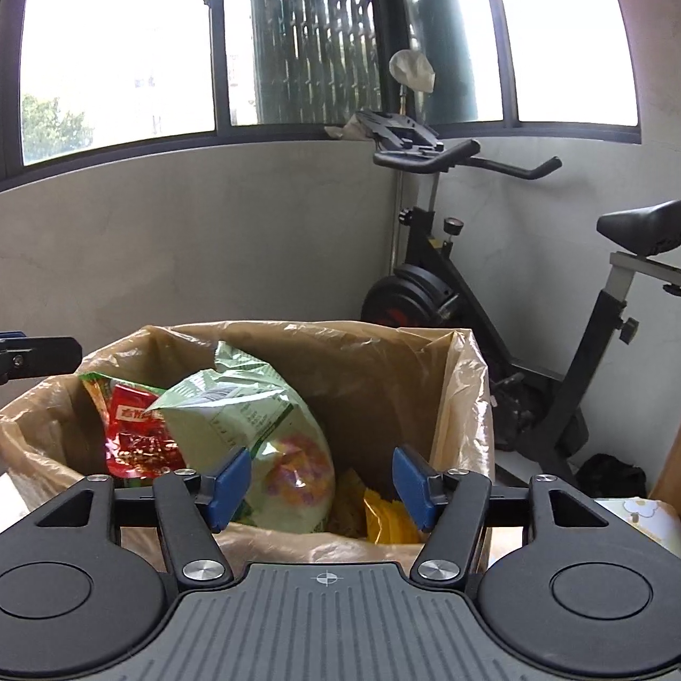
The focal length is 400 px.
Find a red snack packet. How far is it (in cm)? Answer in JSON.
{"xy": [140, 445], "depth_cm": 26.1}
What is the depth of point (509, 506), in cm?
8.3
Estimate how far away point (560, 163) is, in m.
0.833
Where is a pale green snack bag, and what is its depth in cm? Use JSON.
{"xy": [234, 404], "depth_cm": 24.0}
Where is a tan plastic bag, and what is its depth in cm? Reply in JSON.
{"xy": [380, 387], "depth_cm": 31.0}
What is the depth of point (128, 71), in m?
0.985
